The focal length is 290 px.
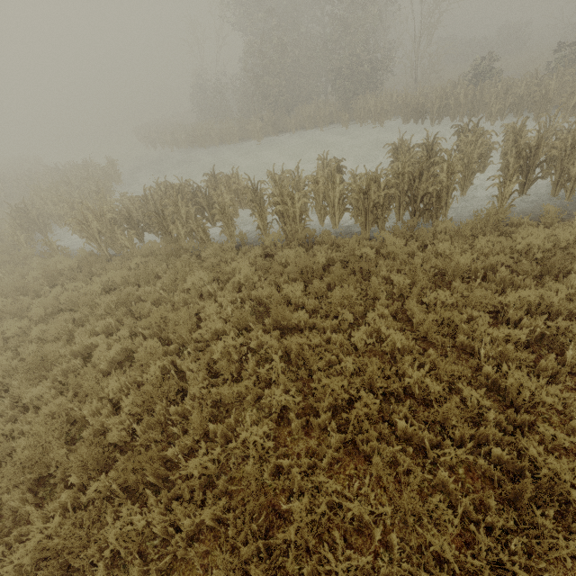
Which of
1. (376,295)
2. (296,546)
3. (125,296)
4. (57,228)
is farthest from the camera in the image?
(57,228)

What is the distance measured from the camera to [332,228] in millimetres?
9523

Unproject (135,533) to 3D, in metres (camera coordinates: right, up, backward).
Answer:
(-1.92, -3.09, -3.63)

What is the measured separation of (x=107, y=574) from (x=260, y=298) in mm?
5091

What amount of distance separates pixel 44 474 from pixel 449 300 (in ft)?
24.5

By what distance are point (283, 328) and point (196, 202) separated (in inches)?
323

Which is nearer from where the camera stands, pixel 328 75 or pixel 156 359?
pixel 156 359

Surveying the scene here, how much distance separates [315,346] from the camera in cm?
546

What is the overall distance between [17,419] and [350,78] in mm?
29374

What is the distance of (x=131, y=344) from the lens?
6.72 meters

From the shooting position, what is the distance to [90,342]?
6738 millimetres

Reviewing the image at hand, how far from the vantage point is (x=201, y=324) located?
21.4ft

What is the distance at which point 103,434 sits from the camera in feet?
16.8

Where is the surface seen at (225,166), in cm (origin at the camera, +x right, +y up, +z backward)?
(-437, 853, -2014)

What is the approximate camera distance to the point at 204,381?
17.8 ft

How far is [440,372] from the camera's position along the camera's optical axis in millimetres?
4395

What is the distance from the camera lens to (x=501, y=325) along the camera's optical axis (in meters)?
5.01

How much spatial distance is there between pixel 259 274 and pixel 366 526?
571cm

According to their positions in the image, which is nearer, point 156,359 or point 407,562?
point 407,562

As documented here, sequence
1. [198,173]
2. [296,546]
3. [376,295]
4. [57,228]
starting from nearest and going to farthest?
[296,546], [376,295], [57,228], [198,173]

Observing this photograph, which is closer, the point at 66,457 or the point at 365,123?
the point at 66,457

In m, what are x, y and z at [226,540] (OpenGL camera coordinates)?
(-0.77, -3.16, -3.61)
